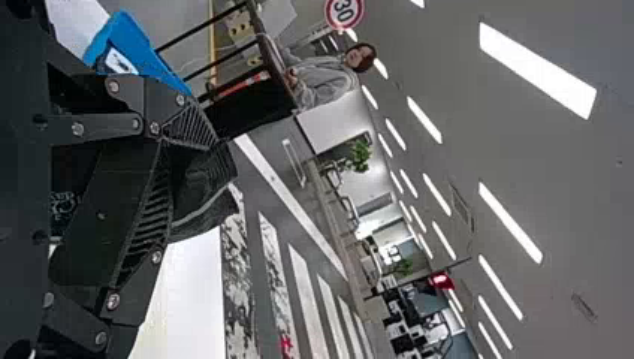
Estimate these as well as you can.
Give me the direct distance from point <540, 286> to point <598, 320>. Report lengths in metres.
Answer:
1.013
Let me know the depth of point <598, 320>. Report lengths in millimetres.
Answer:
3375
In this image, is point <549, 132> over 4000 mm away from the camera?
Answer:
no
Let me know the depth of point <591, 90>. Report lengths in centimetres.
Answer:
216.2
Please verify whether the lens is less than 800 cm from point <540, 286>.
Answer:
yes
